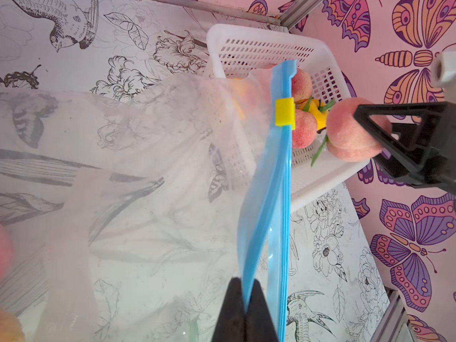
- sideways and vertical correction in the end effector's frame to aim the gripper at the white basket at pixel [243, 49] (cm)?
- 0.3 cm left, 3.7 cm up
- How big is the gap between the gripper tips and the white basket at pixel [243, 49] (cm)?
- ~38.2 cm
